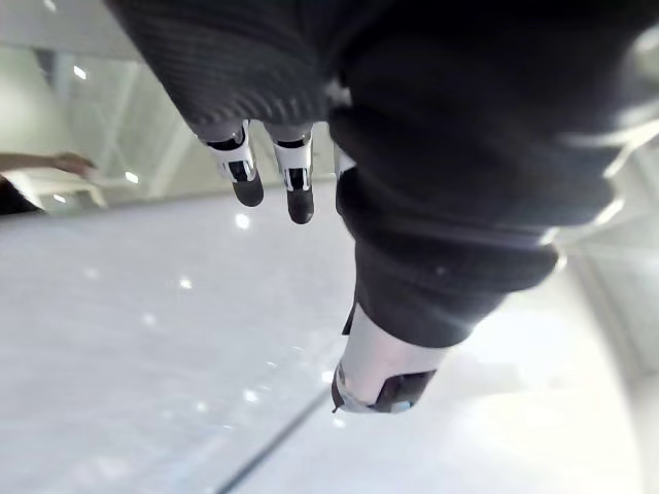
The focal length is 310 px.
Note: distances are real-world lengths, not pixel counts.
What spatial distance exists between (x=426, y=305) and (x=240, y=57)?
0.067 m

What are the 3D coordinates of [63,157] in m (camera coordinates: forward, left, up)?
(0.212, 0.187, 0.068)

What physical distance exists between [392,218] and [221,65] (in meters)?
0.052

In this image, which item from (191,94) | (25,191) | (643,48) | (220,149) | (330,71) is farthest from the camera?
(25,191)

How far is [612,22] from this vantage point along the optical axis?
37 millimetres

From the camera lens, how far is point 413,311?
7.2 centimetres

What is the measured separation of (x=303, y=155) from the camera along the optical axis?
151mm

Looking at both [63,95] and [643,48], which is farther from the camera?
[63,95]

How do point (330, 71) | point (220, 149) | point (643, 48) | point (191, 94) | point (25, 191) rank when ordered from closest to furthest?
point (643, 48), point (330, 71), point (191, 94), point (220, 149), point (25, 191)

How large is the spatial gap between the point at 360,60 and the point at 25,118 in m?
0.269

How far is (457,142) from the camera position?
0.159ft

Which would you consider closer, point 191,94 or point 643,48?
point 643,48

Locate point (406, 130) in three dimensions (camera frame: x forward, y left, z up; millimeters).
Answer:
(51, -11, 21)

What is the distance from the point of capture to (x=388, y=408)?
10.5cm

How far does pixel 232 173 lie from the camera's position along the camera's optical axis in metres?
0.157

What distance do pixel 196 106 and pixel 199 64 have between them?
16mm

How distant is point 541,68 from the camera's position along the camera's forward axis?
4.0 centimetres

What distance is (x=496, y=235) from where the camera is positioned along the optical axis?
58mm

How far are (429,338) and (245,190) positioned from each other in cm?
13.4

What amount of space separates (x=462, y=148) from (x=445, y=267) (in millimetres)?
22

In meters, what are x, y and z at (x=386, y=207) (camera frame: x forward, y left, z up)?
(0.060, -0.009, 0.010)

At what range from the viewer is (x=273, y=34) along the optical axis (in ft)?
0.197

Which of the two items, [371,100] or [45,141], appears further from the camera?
[45,141]
